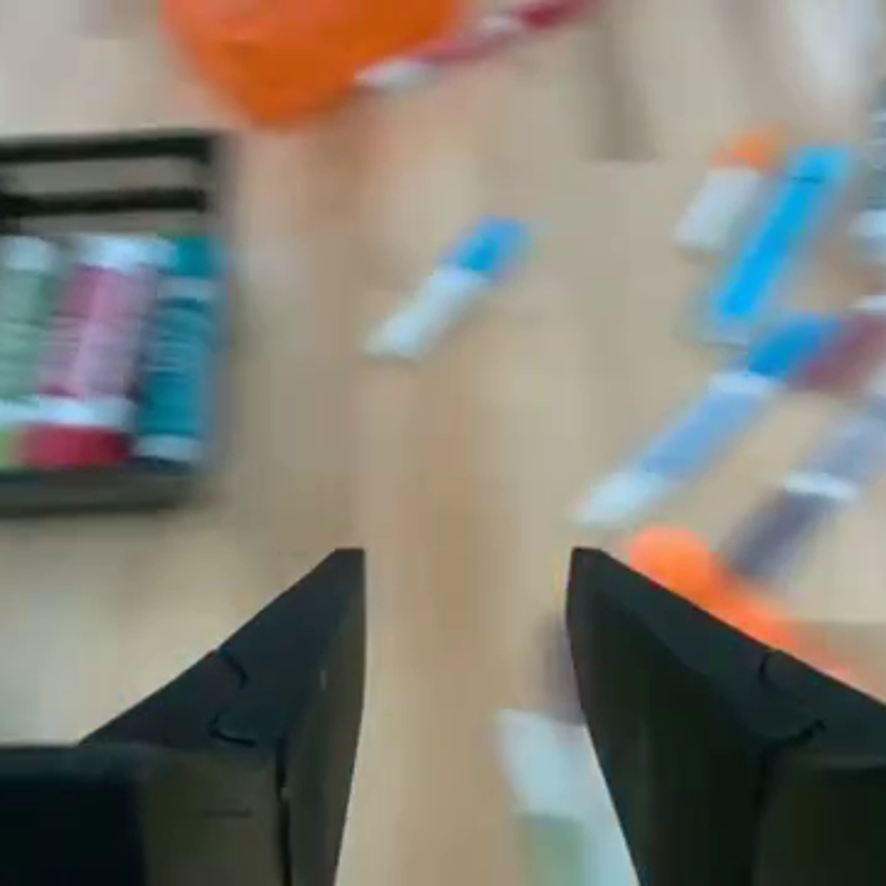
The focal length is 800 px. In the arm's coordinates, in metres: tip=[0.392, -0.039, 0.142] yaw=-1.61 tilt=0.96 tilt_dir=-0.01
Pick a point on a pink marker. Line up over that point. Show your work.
Pink marker: at (79, 431)
Where the gripper would land: (458, 807)
Offset right in the image ≈ -0.128 m
Offset up in the image ≈ 0.118 m
Image right, in the arm's axes = (cos(yaw), sin(yaw)) = (cos(-1.61), sin(-1.61)) = (-0.039, -0.999)
Image up, in the arm's axes = (-sin(yaw), cos(yaw)) = (0.999, -0.039)
Move = offset right × image right + offset up × image up = -0.128 × (-0.039, -0.999) + 0.118 × (0.999, -0.039) = (0.123, 0.123) m
New position = tip + move = (0.392, -0.039) + (0.123, 0.123) = (0.515, 0.084) m
Length of the move = √(0.123² + 0.123²) = 0.174 m
Lined up before moving (within 0.02 m)? 0.174 ≥ 0.02, so no
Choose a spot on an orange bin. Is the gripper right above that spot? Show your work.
Orange bin: at (281, 52)
Where the gripper would land: (458, 807)
Offset right in the image ≈ -0.067 m
Offset up in the image ≈ 0.305 m
Image right, in the arm's axes = (cos(yaw), sin(yaw)) = (cos(-1.61), sin(-1.61)) = (-0.039, -0.999)
Image up, in the arm's axes = (-sin(yaw), cos(yaw)) = (0.999, -0.039)
Move = offset right × image right + offset up × image up = -0.067 × (-0.039, -0.999) + 0.305 × (0.999, -0.039) = (0.307, 0.055) m
New position = tip + move = (0.392, -0.039) + (0.307, 0.055) = (0.699, 0.016) m
Length of the move = √(0.307² + 0.055²) = 0.312 m
Lined up (within 0.02 m)? 0.312 ≥ 0.02, so no
